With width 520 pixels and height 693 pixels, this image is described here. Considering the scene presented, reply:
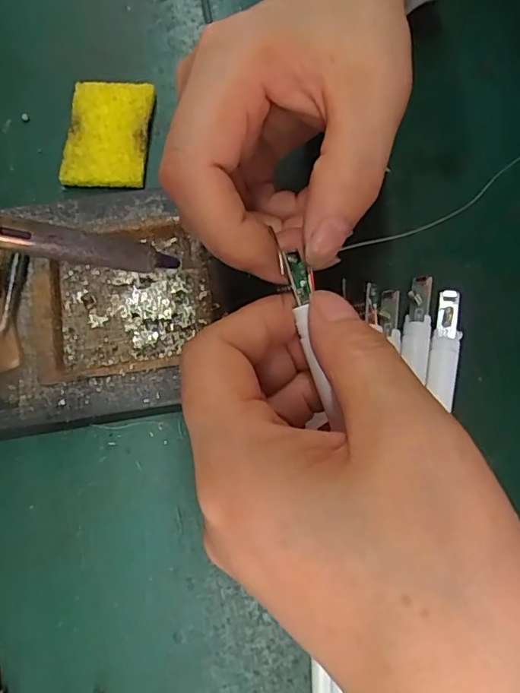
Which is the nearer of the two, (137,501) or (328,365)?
(328,365)

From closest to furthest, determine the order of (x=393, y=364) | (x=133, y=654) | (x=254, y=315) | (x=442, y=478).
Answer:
(x=442, y=478), (x=393, y=364), (x=254, y=315), (x=133, y=654)

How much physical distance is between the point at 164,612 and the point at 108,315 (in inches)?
4.88

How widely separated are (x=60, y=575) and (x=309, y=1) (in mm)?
225

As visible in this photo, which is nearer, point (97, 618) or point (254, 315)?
point (254, 315)

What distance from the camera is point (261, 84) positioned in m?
0.151

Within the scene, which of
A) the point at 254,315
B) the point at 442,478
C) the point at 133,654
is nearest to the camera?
the point at 442,478

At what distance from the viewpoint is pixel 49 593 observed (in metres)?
0.204

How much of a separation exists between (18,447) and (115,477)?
4.3cm

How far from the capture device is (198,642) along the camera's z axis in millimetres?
200

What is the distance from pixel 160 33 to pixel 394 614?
0.945ft

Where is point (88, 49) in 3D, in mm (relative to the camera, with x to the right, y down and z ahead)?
(-91, -158, 278)

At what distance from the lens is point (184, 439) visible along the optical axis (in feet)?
0.720

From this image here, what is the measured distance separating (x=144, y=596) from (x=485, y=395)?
164mm

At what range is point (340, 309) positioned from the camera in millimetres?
156

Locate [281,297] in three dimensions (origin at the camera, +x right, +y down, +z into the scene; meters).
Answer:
(0.007, -0.016, 0.166)

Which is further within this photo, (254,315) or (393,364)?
(254,315)

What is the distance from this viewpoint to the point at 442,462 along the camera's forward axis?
116mm

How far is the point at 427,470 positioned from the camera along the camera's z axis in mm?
114

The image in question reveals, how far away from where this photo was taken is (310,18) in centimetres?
16.2

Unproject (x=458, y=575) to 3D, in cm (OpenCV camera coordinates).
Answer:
(4.0, 4.6, 10.5)

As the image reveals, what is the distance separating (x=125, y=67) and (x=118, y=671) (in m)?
0.280

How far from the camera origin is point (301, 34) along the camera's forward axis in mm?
158
